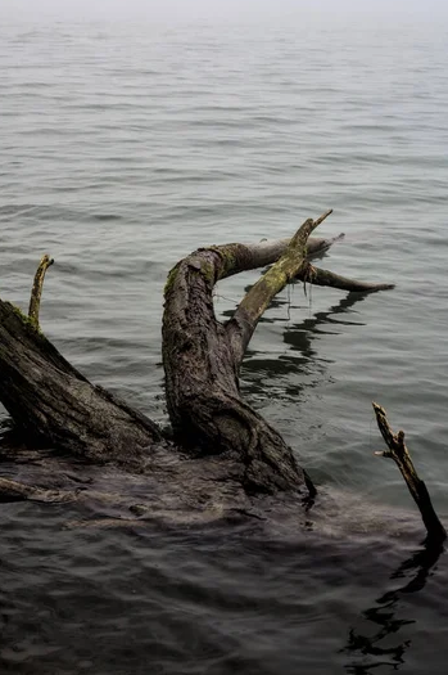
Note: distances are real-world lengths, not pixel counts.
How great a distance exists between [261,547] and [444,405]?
3.57 m

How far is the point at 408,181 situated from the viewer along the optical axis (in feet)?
57.1

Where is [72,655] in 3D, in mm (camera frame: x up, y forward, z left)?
(-1540, 4430, 736)

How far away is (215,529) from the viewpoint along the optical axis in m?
5.45

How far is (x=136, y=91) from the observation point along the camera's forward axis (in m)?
28.5

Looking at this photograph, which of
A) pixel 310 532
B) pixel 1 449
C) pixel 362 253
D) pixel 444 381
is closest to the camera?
pixel 310 532

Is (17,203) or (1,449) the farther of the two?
(17,203)

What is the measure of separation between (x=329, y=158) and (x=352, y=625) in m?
15.8

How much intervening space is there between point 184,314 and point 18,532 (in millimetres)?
2497

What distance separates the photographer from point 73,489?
5758mm

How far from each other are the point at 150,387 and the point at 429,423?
2.54 m

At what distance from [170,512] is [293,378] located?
3.56 metres

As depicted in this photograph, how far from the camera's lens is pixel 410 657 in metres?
4.55

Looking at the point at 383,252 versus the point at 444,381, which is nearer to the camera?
the point at 444,381

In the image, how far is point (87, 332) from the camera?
32.4ft

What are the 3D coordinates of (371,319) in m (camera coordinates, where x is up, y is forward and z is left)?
(0.21, 10.62, -1.71)

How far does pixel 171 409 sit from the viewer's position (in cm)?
662

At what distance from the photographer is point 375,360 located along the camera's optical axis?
370 inches

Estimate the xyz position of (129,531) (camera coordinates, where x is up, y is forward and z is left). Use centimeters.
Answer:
(-115, 541, 56)

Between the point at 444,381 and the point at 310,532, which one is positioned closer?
the point at 310,532

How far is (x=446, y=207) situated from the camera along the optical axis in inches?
610

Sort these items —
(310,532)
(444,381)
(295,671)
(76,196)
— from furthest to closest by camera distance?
(76,196)
(444,381)
(310,532)
(295,671)

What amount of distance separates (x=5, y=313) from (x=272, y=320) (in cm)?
463
